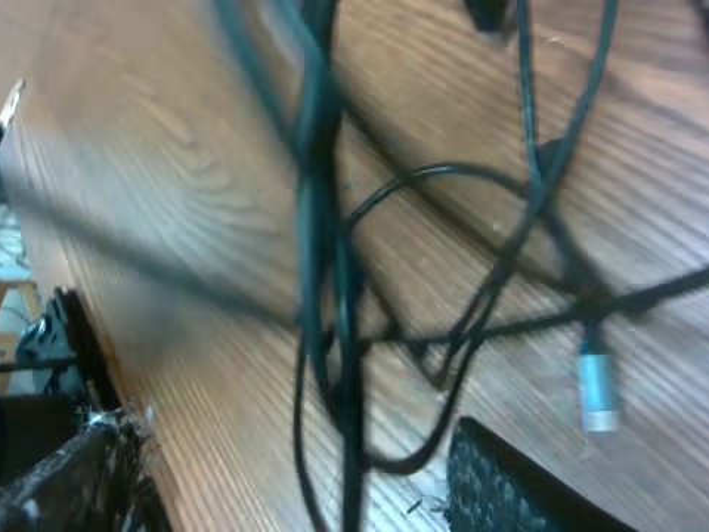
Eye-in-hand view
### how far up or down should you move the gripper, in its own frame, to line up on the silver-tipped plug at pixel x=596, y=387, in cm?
down: 4.7 cm

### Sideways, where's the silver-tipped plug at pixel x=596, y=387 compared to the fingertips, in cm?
right: 11.2 cm

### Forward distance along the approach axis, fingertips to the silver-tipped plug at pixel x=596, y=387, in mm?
~74 mm

